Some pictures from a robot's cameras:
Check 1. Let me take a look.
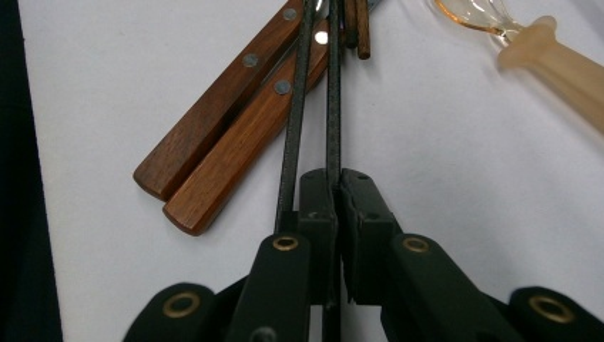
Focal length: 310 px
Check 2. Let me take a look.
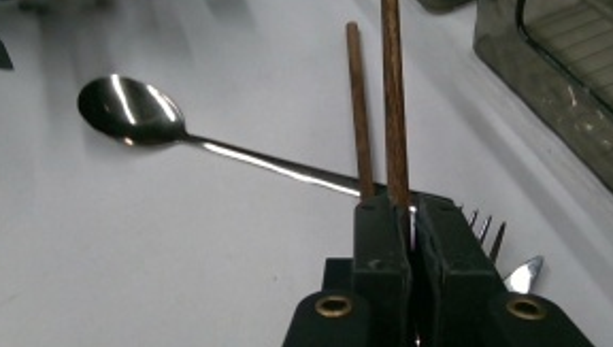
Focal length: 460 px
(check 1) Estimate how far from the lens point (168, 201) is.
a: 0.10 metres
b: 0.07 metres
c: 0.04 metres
a
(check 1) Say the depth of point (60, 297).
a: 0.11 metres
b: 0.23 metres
a
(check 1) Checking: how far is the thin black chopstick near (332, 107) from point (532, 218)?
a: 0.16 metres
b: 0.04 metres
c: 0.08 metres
c
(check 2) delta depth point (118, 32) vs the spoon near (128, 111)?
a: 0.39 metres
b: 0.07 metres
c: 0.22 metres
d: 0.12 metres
b
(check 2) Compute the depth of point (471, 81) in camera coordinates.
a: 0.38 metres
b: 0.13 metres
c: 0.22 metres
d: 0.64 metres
c
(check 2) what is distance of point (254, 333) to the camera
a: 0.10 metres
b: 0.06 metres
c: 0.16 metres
c
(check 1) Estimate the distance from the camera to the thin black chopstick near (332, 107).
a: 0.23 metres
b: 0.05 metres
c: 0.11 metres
c
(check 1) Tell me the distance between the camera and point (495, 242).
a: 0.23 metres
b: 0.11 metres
b
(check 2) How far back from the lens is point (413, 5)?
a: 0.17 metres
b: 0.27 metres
b
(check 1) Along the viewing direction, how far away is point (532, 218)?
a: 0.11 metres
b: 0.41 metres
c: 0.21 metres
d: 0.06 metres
a
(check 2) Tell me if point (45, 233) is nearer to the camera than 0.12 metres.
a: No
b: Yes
a
